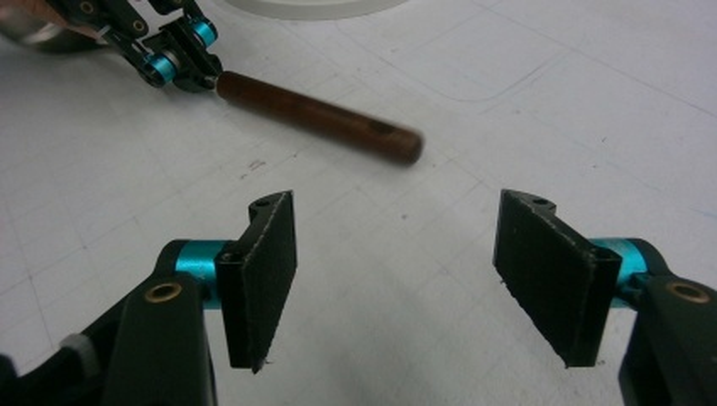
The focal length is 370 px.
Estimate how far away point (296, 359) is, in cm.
14.0
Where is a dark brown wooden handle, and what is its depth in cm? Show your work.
Position in the image: (347, 126)
Edge pixels: (314, 130), (323, 102)
Apparent size = √((323 − 314)² + (130 − 102)²) = 29 px
True size ≈ 1.5 cm
Distance = focal length × true size / apparent size = 370 × 1.5 / 29 = 19.1 cm
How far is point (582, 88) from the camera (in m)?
0.219
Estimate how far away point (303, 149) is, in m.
0.202
